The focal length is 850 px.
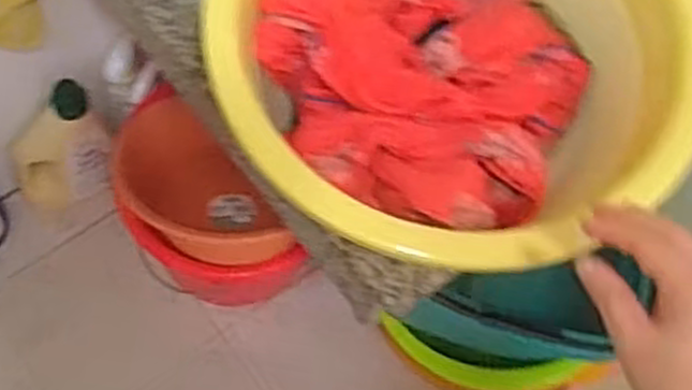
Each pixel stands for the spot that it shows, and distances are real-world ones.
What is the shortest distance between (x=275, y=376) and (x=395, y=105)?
33.95 inches

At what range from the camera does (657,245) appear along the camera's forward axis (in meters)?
0.477

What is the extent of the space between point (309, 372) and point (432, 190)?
0.865 metres

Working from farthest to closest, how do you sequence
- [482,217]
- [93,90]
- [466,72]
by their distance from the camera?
[93,90]
[466,72]
[482,217]

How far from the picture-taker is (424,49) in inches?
29.13

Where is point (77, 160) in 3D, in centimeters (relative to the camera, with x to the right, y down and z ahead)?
(-46.8, -6.0, 144.0)

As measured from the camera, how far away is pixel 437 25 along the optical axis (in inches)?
29.85

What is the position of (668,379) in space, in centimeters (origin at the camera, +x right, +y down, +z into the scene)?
(16.6, 9.6, 46.1)

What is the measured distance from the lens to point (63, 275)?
143.7 cm

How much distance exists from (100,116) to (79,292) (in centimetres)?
30.7

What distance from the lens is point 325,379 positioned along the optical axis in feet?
4.803

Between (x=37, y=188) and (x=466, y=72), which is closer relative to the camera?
(x=466, y=72)

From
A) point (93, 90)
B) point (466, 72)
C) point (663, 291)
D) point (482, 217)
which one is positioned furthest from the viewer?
point (93, 90)

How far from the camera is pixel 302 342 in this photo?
58.01 inches

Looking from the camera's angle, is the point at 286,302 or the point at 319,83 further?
the point at 286,302

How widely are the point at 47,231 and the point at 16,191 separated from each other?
98 mm

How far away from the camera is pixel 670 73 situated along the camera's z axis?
69.9cm

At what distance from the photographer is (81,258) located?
4.733 ft

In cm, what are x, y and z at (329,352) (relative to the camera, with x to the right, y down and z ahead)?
(-2.9, 27.3, 147.4)

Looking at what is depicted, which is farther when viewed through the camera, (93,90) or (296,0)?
(93,90)

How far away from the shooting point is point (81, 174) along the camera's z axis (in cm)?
144.7

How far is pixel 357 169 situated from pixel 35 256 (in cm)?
95.6

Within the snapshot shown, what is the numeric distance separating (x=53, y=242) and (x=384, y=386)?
63.1 centimetres
